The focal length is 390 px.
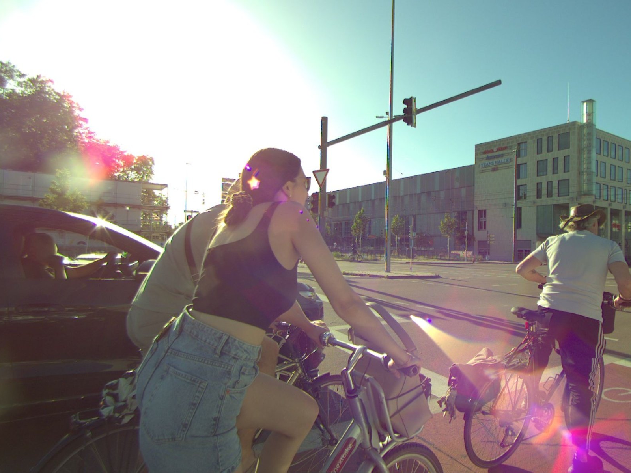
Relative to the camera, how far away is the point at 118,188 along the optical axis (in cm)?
4531

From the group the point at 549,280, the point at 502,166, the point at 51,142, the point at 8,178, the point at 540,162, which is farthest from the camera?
the point at 502,166

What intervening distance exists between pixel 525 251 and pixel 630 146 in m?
86.1

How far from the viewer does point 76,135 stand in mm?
49659

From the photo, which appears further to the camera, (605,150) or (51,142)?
(605,150)

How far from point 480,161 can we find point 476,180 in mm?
3470

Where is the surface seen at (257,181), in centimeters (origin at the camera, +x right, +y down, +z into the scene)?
(-17, -15, 115)

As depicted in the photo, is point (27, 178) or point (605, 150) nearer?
point (27, 178)

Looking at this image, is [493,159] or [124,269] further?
[493,159]

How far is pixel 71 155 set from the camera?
49.6 m

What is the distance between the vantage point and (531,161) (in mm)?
62524

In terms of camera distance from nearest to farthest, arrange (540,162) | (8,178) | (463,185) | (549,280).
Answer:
(549,280) → (8,178) → (540,162) → (463,185)

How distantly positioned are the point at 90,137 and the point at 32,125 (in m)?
5.95

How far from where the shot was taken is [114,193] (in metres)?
44.8

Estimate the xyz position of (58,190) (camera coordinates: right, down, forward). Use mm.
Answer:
(-16018, -2776, 25166)

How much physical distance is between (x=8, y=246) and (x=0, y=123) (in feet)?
181

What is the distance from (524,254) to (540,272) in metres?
0.21

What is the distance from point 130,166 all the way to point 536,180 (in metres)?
65.6

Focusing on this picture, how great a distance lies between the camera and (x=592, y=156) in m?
60.4

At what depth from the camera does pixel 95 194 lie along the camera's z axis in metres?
44.2

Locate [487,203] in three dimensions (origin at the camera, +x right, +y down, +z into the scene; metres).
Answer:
(31.37, -5.67, 69.09)

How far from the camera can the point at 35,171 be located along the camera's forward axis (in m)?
41.6

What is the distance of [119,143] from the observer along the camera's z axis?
219 feet
